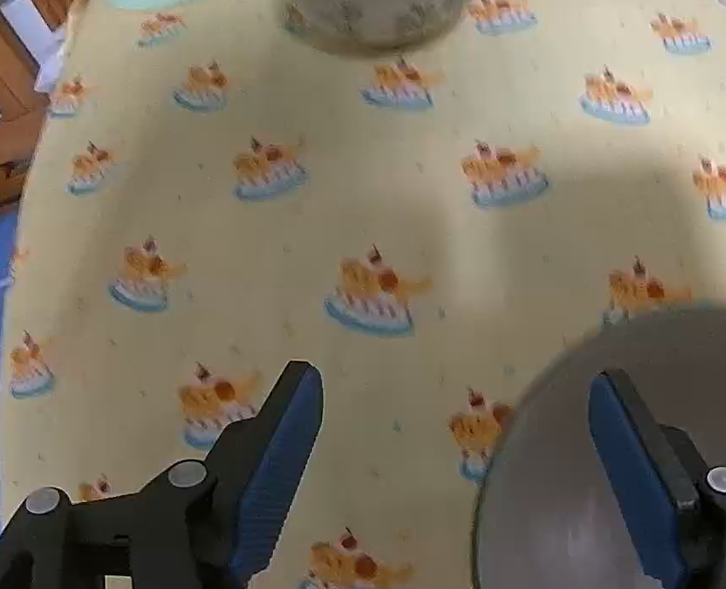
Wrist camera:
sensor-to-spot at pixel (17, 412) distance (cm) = 22.7
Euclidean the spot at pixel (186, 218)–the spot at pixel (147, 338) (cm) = 6.2
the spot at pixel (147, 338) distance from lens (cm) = 23.1
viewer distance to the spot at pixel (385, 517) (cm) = 19.0
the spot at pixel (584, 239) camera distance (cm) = 21.5
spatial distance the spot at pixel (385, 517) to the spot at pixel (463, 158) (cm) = 16.4
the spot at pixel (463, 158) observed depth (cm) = 23.9
